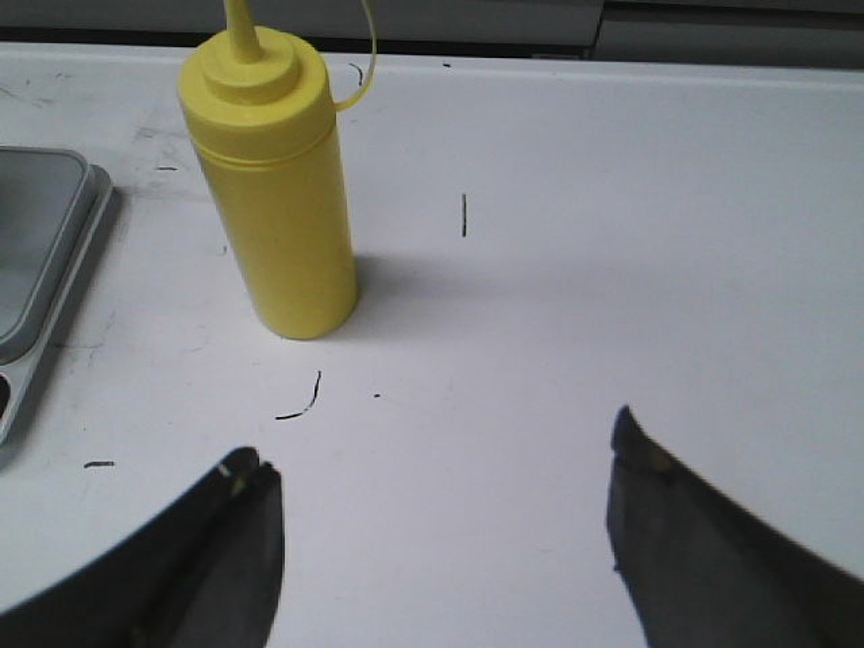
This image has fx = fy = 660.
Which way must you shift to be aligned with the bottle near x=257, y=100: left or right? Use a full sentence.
In this image, the bottle near x=257, y=100 sits on the gripper's left.
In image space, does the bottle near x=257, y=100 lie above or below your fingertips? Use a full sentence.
The bottle near x=257, y=100 appears above the fingertips in the image.
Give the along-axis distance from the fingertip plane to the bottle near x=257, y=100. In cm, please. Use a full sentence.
The approach-axis offset between the TCP and the bottle near x=257, y=100 is 17.2cm.
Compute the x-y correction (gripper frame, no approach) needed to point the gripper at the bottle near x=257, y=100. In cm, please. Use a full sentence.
The sideways and vertical offset from the gripper's axis to the bottle near x=257, y=100 is 7.0cm left and 5.5cm up.
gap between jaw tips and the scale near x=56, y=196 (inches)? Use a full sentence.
Right now, the scale near x=56, y=196 is 14.8in from the gripper tips.
